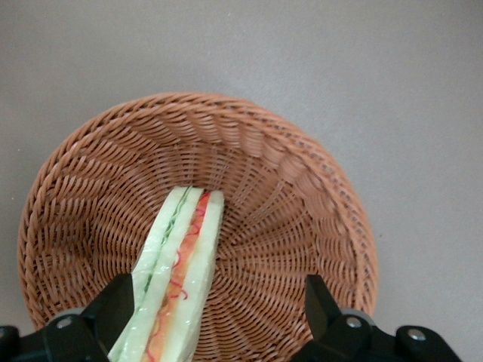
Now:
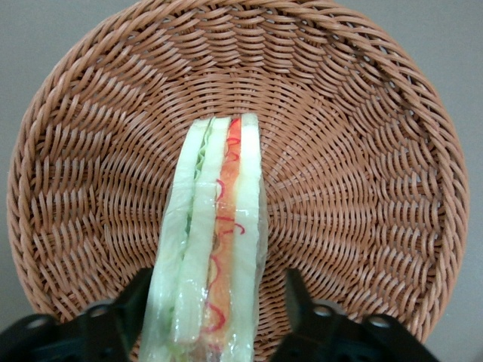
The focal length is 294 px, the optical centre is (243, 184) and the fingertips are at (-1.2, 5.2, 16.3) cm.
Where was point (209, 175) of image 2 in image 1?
[172, 244]
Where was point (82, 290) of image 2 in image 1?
[67, 301]
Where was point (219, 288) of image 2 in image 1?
[156, 341]
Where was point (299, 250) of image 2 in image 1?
[245, 300]
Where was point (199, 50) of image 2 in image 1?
[187, 132]
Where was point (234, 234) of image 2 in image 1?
[178, 299]
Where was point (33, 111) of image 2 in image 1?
[48, 166]
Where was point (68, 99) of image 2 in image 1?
[76, 159]
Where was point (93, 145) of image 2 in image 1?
[93, 188]
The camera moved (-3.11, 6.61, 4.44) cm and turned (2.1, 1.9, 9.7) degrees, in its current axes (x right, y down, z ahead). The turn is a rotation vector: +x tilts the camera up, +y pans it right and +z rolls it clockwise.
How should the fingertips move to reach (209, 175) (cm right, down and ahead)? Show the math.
Match in image 1: (172, 244)
Lens distortion: small
Corrected for the turn = (172, 244) rotated by (-2.1, -1.9, -9.7) degrees = (173, 268)
Parallax in y = 268 - 175 = 93 px
Pixels from centre = 268 - 184 = 84 px
Depth = (focal length * move down - pixels from centre * move ahead) / parallax = (294 * 6.61 - 84 * 4.44) / 93 = (1943.34 - 372.96) / 93 = 1570.38 / 93 = 16.9 cm
Right of the camera = (x - centre x) * depth / focal length = (209 - 243) * 16.9 / 294 = -2.0 cm
Down from the camera = (y - centre y) * depth / focal length = (175 - 184) * 16.9 / 294 = -0.5 cm
Offset = (right, down, depth) - fingertips = (-2.0, -0.5, 16.9) - (-1.2, 5.2, 16.3) = (-0.8, -5.7, 0.6) cm
Between the fingers? no
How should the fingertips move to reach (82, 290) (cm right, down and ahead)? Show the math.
Match in image 1: (67, 301)
Lens distortion: small
Corrected for the turn = (67, 301) rotated by (-2.1, -1.9, -9.7) degrees = (74, 346)
Parallax in y = 346 - 290 = 56 px
Pixels from centre = 346 - 184 = 162 px
Depth = (focal length * move down - pixels from centre * move ahead) / parallax = (294 * 6.61 - 162 * 4.44) / 56 = (1943.34 - 719.28) / 56 = 1224.06 / 56 = 21.9 cm
Right of the camera ≈ -12.2 cm
Down from the camera ≈ 7.9 cm
Offset = (right, down, depth) - fingertips = (-12.2, 7.9, 21.9) - (-1.2, 5.2, 16.3) = (-11.0, 2.7, 5.6) cm
Between the fingers? no
